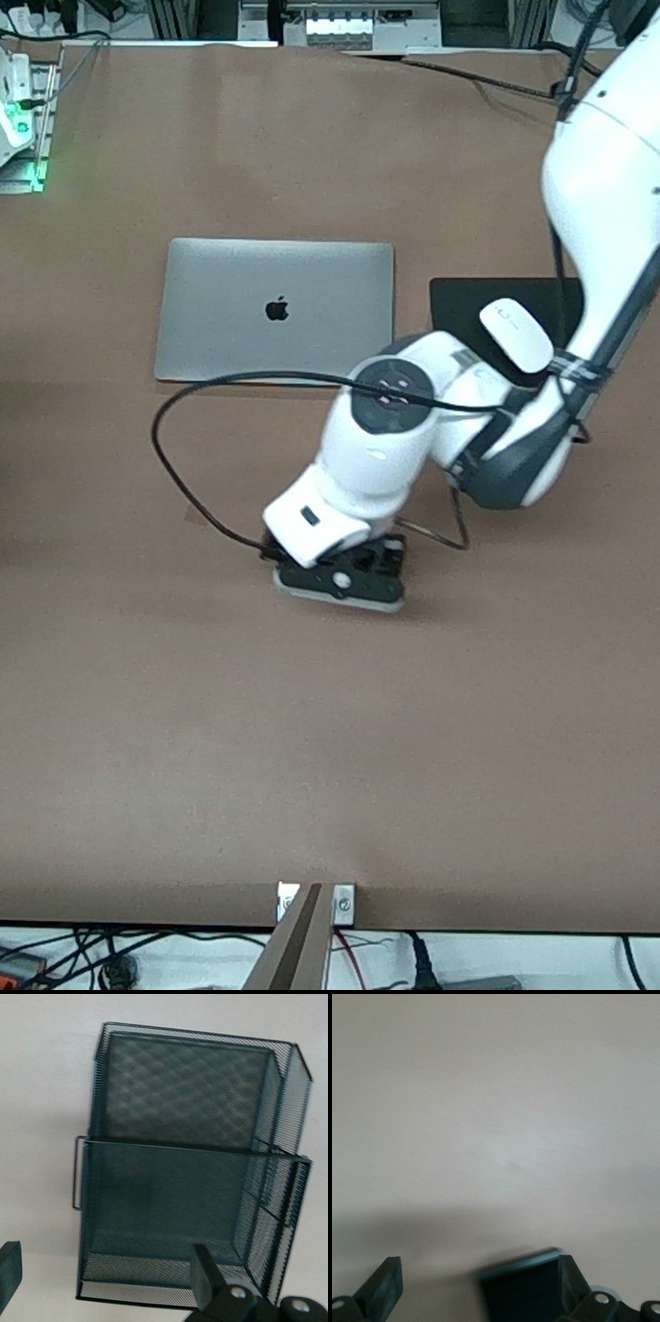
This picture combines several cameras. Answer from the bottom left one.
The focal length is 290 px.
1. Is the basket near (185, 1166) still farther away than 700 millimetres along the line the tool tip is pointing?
No.
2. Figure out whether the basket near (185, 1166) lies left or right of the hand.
Right.
